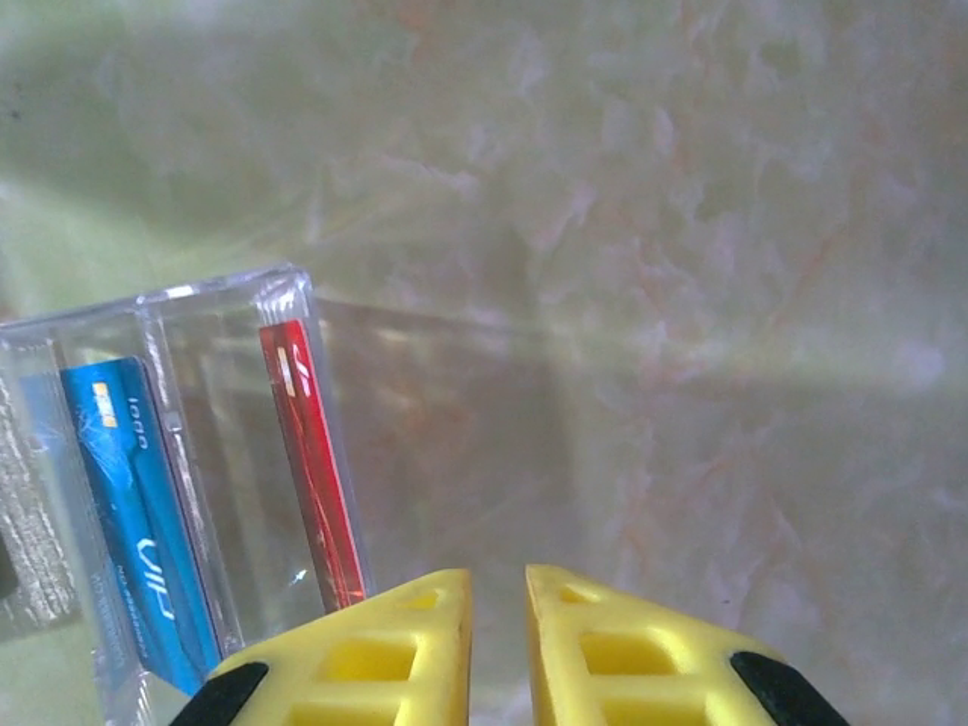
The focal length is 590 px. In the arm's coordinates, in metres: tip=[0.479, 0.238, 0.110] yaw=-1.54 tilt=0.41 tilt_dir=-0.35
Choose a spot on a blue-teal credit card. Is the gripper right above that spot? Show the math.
Blue-teal credit card: at (109, 394)
Going straight down, the gripper lands at: (450, 469)
Error right in the image ~ -0.080 m
Error up in the image ~ 0.029 m
Image right, in the arm's axes = (cos(yaw), sin(yaw)) = (cos(-1.54), sin(-1.54)) = (0.031, -1.000)
Image up, in the arm's axes = (-sin(yaw), cos(yaw)) = (1.000, 0.031)
Move = error right * image right + error up * image up = -0.080 * (0.031, -1.000) + 0.029 * (1.000, 0.031) = (0.027, 0.081) m
Goal = tip + move = (0.479, 0.238) + (0.027, 0.081) = (0.506, 0.319) m
Distance to move = sqrt(0.027**2 + 0.081**2) = 0.085 m
Lined up (within 0.02 m)? 0.085 >= 0.02, so no
